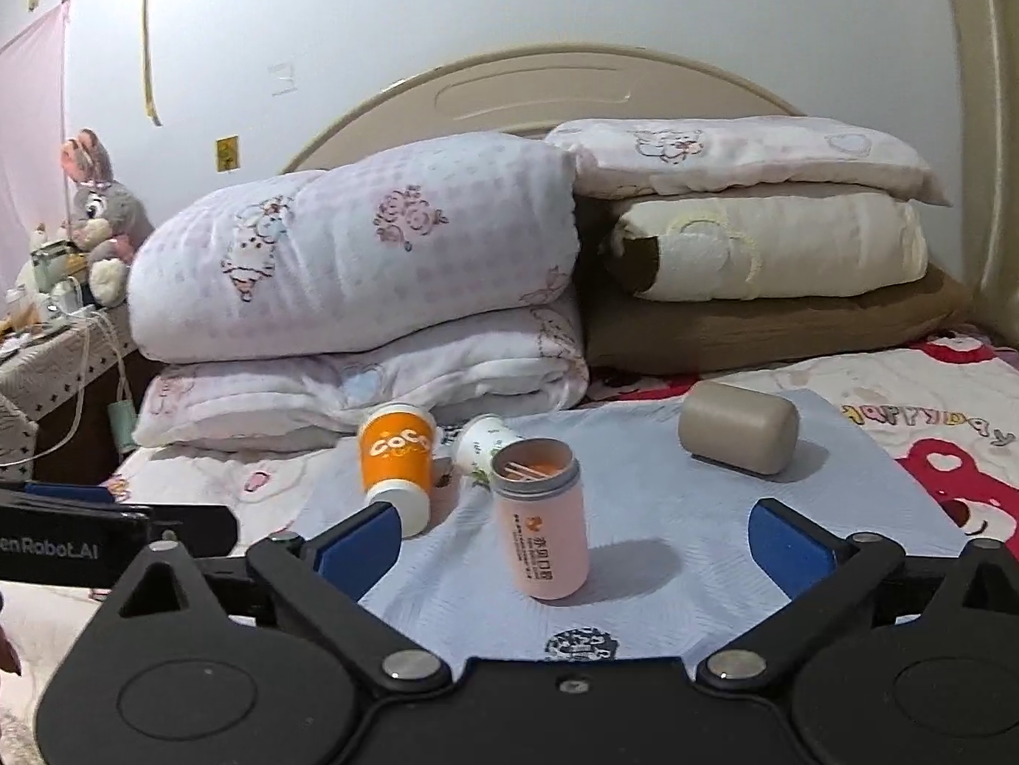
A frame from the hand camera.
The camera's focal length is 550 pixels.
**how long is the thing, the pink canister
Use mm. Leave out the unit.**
117

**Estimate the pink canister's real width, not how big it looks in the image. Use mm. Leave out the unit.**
58

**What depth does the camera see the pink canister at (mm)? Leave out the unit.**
364

